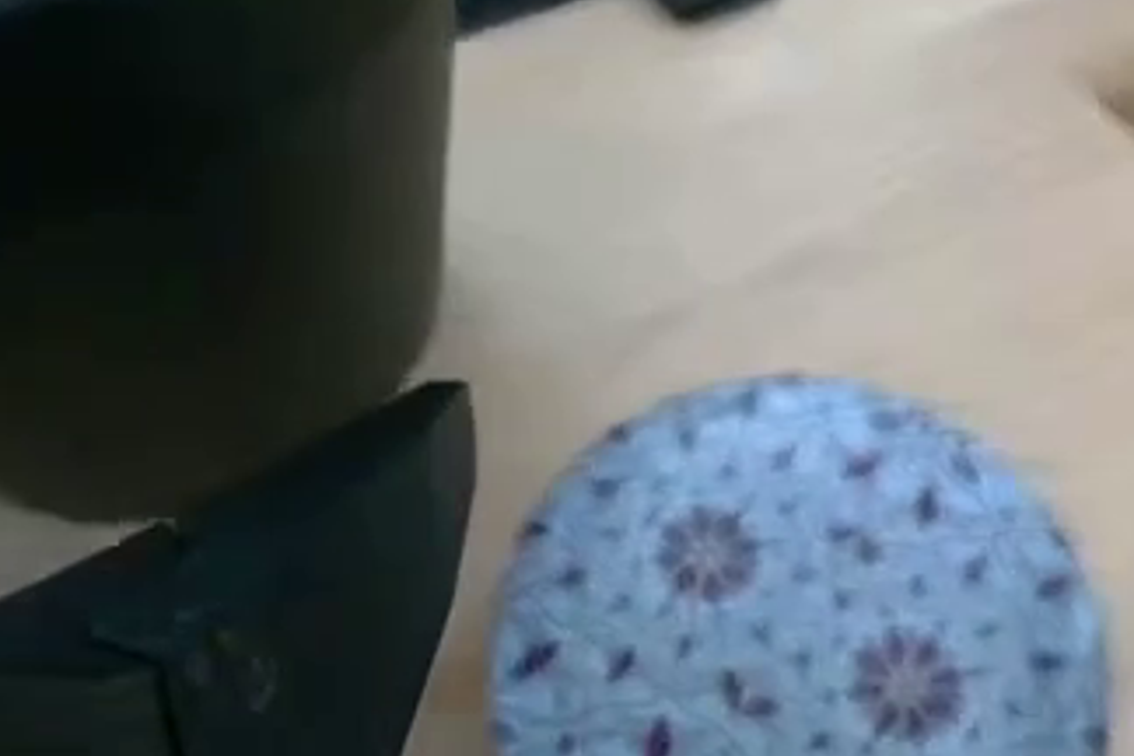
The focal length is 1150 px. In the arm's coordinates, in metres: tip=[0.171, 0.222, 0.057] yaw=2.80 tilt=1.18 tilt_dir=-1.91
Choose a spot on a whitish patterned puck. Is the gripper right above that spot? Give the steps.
Whitish patterned puck: pixel (792, 610)
Spot straight below the gripper: (811, 562)
Gap right in the image ≈ -0.002 m
Gap up in the image ≈ -0.006 m
Image right, in the arm's axes = (cos(yaw), sin(yaw)) = (cos(2.80), sin(2.80)) = (-0.942, 0.335)
Image up, in the arm's axes = (-sin(yaw), cos(yaw)) = (-0.335, -0.942)
Move = gap right * image right + gap up * image up = -0.002 * (-0.942, 0.335) + (-0.006) * (-0.335, -0.942) = (0.004, 0.005) m
Goal = tip + move = (0.171, 0.222) + (0.004, 0.005) = (0.175, 0.227) m
Distance to move = sqrt(0.004^2 + 0.005^2) = 0.006 m
Lined up (within 0.02 m)? 0.006 < 0.02, so yes
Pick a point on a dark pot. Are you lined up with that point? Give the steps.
Dark pot: pixel (12, 50)
Spot straight below the gripper: (811, 562)
Gap right in the image ≈ -0.071 m
Gap up in the image ≈ 0.015 m
Image right, in the arm's axes = (cos(yaw), sin(yaw)) = (cos(2.80), sin(2.80)) = (-0.942, 0.335)
Image up, in the arm's axes = (-sin(yaw), cos(yaw)) = (-0.335, -0.942)
Move = gap right * image right + gap up * image up = -0.071 * (-0.942, 0.335) + 0.015 * (-0.335, -0.942) = (0.062, -0.038) m
Goal = tip + move = (0.171, 0.222) + (0.062, -0.038) = (0.233, 0.184) m
Distance to move = sqrt(0.062^2 + (-0.038)^2) = 0.073 m
Lined up (within 0.02 m)? 0.073 >= 0.02, so no
